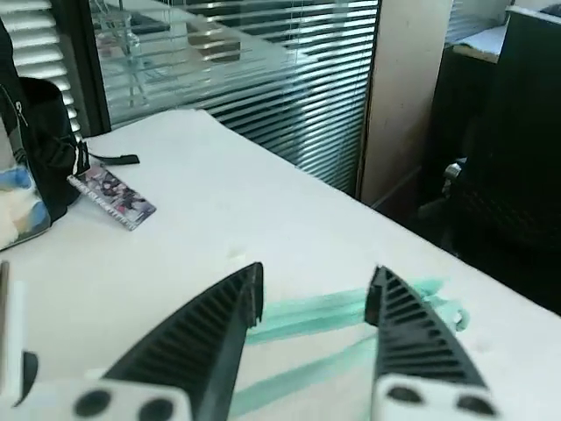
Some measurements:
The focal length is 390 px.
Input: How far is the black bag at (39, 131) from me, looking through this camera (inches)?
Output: 16.9 inches
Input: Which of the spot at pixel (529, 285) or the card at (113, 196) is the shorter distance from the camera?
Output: the card at (113, 196)
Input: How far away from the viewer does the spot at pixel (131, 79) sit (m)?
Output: 0.688 metres
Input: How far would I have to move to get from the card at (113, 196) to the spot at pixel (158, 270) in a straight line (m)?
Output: 0.122 metres
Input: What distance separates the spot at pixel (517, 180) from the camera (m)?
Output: 0.737 metres
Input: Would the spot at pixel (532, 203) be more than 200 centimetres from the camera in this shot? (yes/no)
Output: no
